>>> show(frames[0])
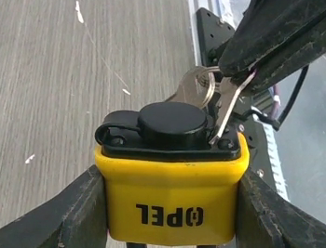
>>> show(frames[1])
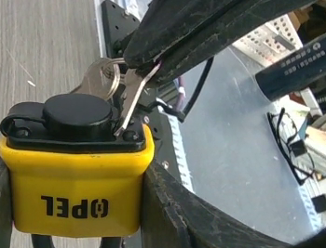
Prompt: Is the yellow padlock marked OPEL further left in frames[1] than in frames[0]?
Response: Yes

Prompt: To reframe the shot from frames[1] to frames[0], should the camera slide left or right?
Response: Left

